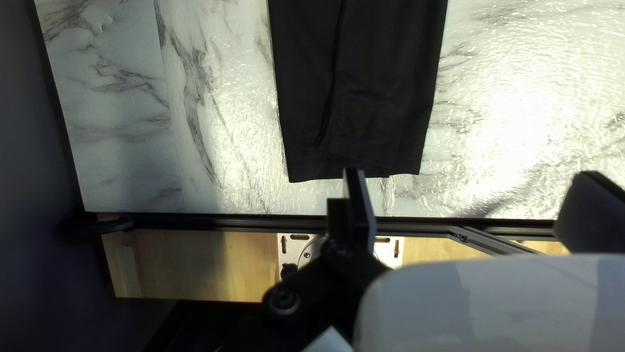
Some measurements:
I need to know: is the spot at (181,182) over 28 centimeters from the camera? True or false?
True.
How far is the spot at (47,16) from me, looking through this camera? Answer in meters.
0.456 meters.
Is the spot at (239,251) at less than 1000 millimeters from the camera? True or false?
True.
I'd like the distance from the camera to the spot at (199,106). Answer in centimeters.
48.0 centimeters.
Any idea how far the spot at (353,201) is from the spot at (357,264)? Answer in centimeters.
2.8 centimeters.
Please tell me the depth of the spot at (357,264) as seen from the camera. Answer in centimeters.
10.2 centimeters.
